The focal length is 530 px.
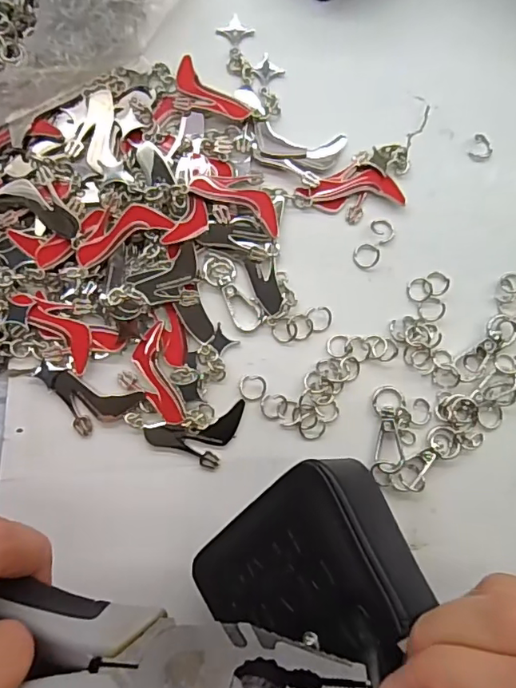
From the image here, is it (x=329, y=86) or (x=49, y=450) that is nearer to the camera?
(x=49, y=450)

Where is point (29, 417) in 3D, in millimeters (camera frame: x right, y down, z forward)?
(-103, 33, 238)

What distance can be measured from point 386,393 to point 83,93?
204mm

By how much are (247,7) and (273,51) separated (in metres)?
0.027

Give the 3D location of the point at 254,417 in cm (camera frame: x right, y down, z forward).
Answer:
(-0.2, 3.4, 24.6)

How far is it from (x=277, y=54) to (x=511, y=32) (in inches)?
5.00

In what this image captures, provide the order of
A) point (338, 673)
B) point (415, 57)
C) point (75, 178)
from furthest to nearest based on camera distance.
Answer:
point (415, 57) → point (75, 178) → point (338, 673)

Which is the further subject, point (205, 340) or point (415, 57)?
point (415, 57)

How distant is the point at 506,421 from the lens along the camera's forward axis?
25.3 centimetres

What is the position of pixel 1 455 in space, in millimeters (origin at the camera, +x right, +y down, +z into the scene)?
(-116, 50, 237)

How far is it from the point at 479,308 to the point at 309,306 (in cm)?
8.4

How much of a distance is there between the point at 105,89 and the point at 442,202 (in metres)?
0.174

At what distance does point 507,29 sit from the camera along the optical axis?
28.1cm

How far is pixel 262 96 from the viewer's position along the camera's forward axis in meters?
0.263

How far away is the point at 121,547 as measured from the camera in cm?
22.8

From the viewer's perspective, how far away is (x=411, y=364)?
0.832ft

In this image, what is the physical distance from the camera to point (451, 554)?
0.797 ft

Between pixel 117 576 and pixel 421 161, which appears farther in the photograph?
pixel 421 161

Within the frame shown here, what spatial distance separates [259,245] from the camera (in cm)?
25.4

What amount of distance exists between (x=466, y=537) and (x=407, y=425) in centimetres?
5.7

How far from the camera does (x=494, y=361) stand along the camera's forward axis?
0.257m

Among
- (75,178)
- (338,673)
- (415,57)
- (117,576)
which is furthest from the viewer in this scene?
(415,57)

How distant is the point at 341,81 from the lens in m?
0.271
